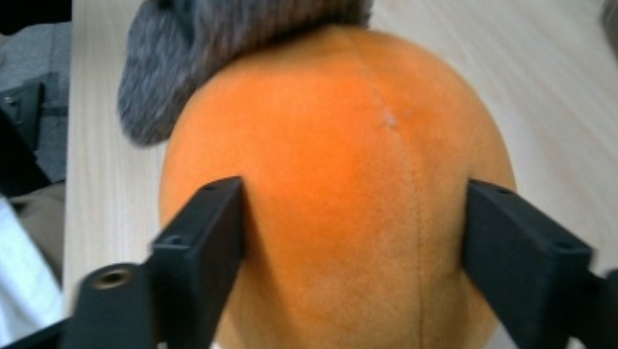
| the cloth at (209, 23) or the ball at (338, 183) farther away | The cloth |
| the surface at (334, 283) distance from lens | 0.081 m |
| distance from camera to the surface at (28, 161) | 0.449 m |
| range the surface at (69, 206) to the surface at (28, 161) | 0.312 m |
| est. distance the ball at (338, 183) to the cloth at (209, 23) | 0.074 m |
